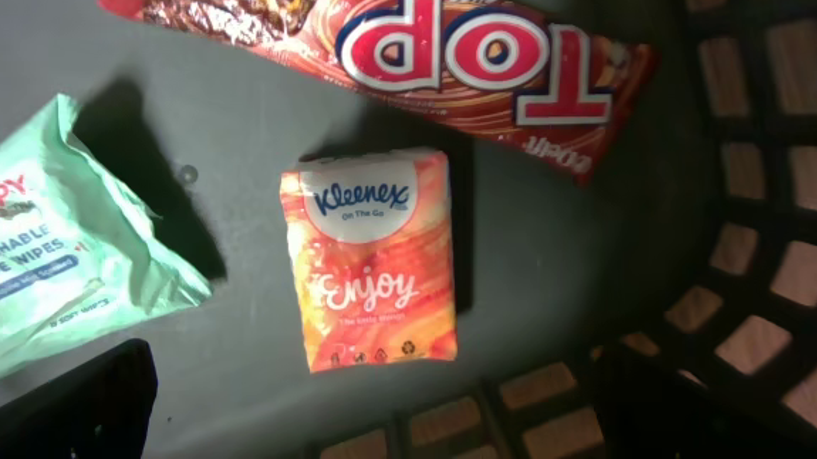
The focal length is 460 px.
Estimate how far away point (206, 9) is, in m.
0.143
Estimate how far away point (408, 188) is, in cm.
14.4
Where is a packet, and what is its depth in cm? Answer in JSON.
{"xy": [364, 205], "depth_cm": 14.4}
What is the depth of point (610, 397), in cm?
8.7
